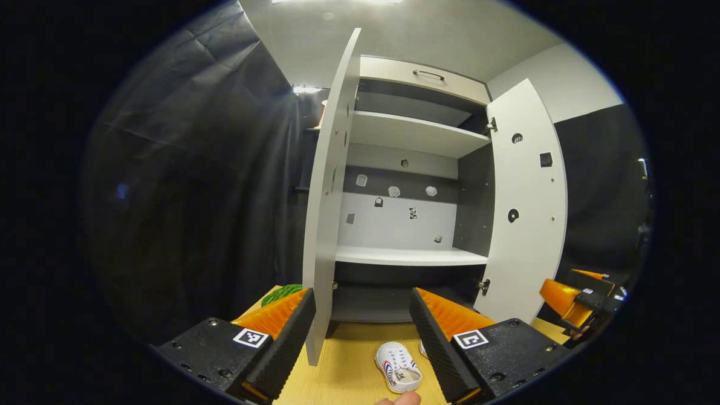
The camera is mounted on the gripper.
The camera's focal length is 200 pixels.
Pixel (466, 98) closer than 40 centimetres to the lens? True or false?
false
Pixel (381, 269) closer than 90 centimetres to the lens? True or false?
true
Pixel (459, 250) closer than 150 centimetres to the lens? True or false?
true
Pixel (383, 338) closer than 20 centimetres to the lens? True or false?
false
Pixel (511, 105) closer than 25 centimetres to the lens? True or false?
false
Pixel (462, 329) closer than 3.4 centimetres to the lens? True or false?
false
